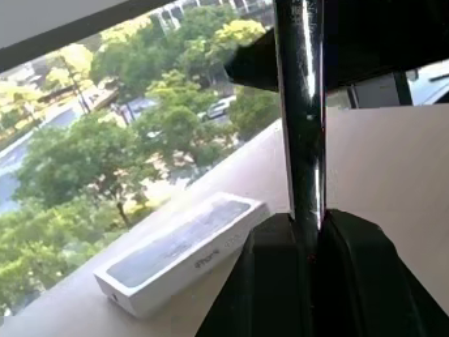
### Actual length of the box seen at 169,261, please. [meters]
Approximately 0.170 meters

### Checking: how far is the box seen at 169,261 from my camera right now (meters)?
Approximately 0.490 meters

